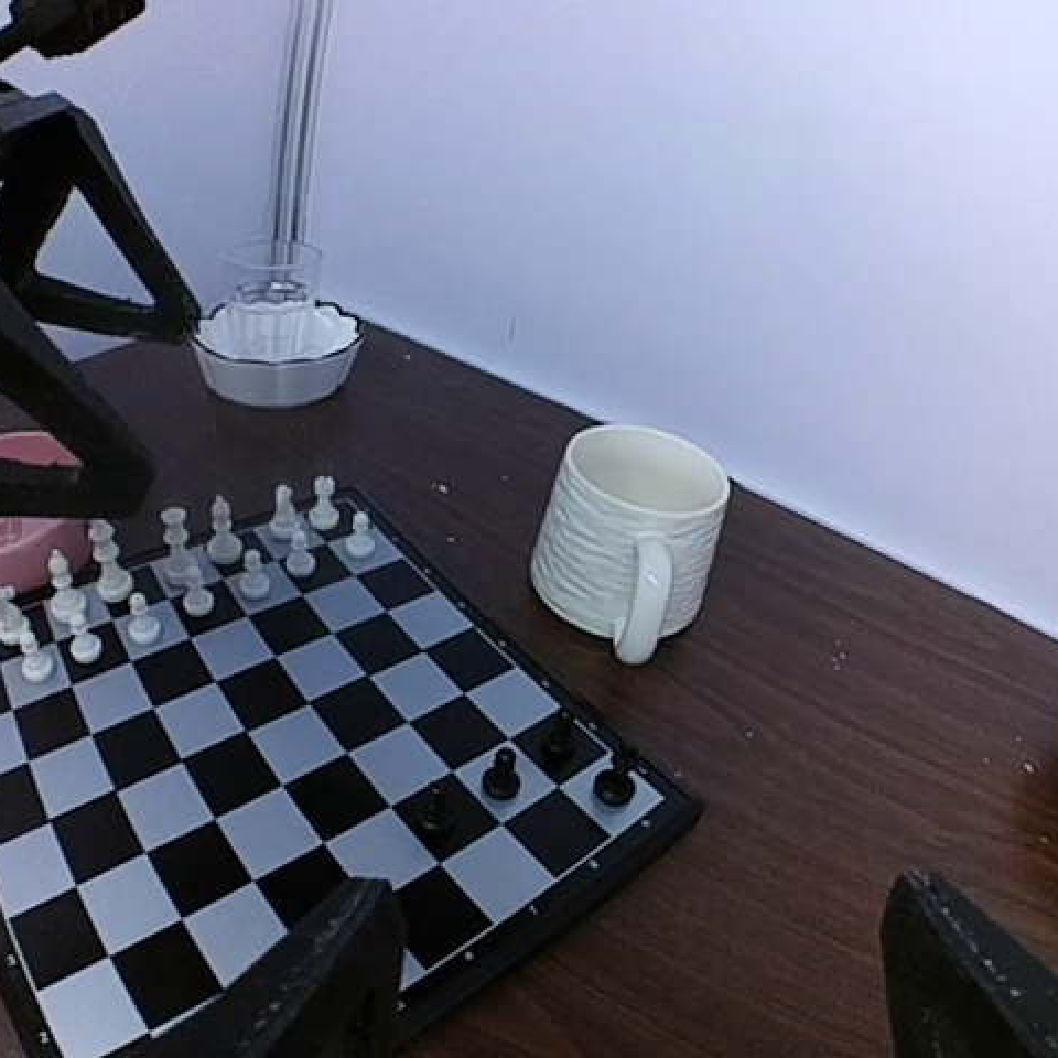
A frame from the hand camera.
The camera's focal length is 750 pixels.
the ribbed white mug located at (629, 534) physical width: 0.092 meters
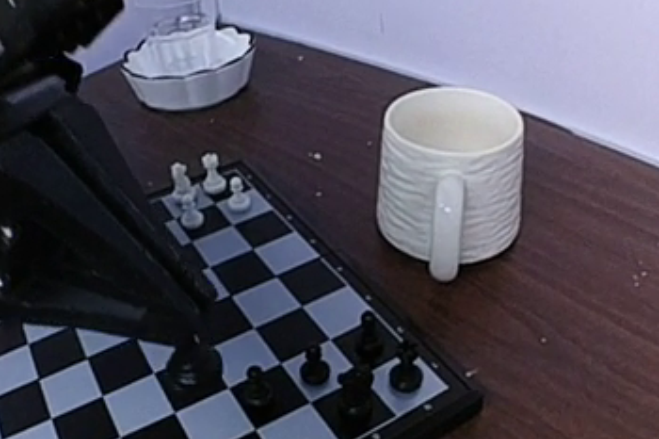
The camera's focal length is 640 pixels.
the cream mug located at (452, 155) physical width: 0.092 meters
